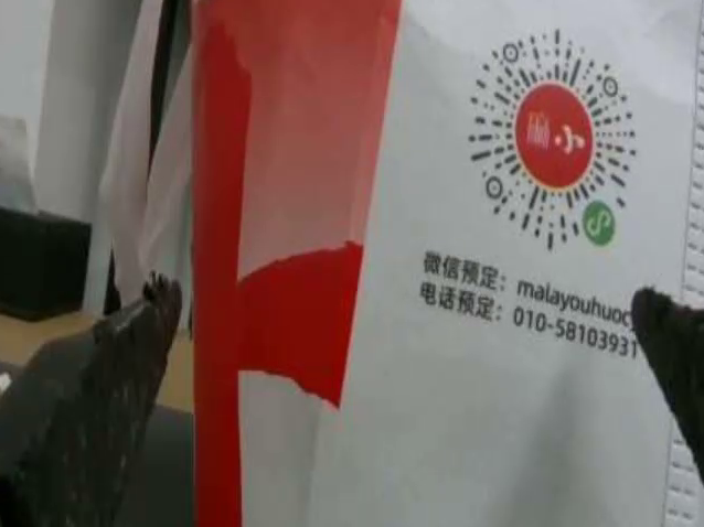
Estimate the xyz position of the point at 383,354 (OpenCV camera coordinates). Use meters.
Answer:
(0.008, 0.018, 0.138)

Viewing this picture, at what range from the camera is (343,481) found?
0.14 m

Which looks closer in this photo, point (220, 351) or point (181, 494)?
point (220, 351)

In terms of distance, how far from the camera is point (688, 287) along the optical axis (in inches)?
5.61

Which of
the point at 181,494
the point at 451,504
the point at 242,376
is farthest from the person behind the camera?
the point at 181,494

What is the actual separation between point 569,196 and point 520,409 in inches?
1.75

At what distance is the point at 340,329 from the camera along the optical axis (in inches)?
5.52

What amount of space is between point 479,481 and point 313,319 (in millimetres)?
53

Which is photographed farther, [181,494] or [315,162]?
[181,494]

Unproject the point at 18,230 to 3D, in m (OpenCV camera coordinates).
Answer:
(-0.406, -0.029, 0.658)

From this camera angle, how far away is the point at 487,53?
14.7cm

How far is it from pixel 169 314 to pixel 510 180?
8.9 centimetres

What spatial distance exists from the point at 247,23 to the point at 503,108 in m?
0.09

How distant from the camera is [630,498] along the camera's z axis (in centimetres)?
13.4

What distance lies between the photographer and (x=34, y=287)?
674 mm

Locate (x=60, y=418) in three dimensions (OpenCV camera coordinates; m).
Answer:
(-0.043, 0.017, 0.078)

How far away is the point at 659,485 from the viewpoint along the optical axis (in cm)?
13.5

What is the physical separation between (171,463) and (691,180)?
378 millimetres

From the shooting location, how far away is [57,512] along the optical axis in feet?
0.25

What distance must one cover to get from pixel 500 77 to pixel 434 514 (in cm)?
8.8

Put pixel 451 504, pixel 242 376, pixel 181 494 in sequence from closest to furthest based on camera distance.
1. pixel 451 504
2. pixel 242 376
3. pixel 181 494

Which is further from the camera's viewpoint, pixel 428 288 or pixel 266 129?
pixel 266 129

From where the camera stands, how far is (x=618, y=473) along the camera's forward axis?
135mm
